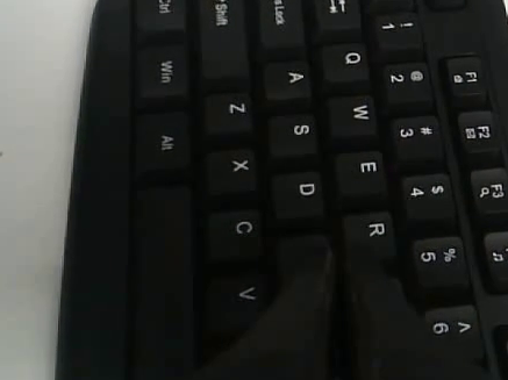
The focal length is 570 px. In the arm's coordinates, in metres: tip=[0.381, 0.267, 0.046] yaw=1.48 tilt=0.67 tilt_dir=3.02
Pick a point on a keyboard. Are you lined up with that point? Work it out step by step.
Keyboard: at (279, 114)
Where the gripper would land, going straight down: (331, 324)
Error right in the image ≈ -0.017 m
Error up in the image ≈ 0.061 m
Image right, in the arm's axes = (cos(yaw), sin(yaw)) = (cos(1.48), sin(1.48)) = (0.091, 0.996)
Image up, in the arm's axes = (-sin(yaw), cos(yaw)) = (-0.996, 0.091)
Move = error right × image right + error up × image up = -0.017 × (0.091, 0.996) + 0.061 × (-0.996, 0.091) = (-0.062, -0.011) m
Goal = tip + move = (0.381, 0.267) + (-0.062, -0.011) = (0.319, 0.256) m
Distance to move = √((-0.062)² + (-0.011)²) = 0.063 m
Lined up (within 0.02 m)? 0.063 ≥ 0.02, so no
